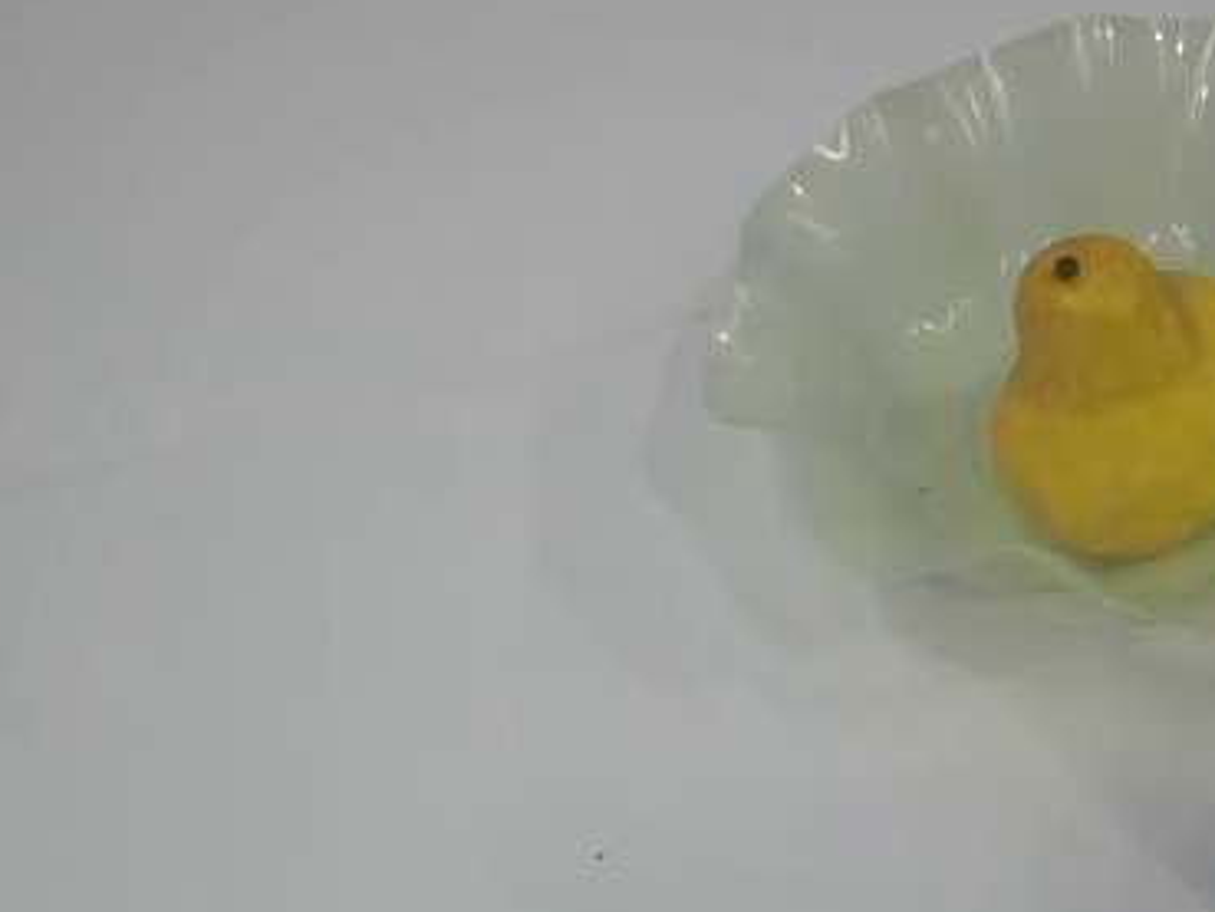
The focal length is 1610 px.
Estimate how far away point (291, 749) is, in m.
0.43
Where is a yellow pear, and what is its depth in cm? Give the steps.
Pixel: (1144, 400)
Opposite edges: (1115, 556), (1170, 272)
Apparent size = sqrt((1170 - 1115)^2 + (556 - 272)^2) = 289 px
Physical size: about 7.0 cm
Distance from the camera = focal length * physical size / apparent size = 1610 * 7.0 / 289 = 39.0 cm
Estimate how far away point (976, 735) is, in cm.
40.2
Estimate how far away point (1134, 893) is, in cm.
37.0
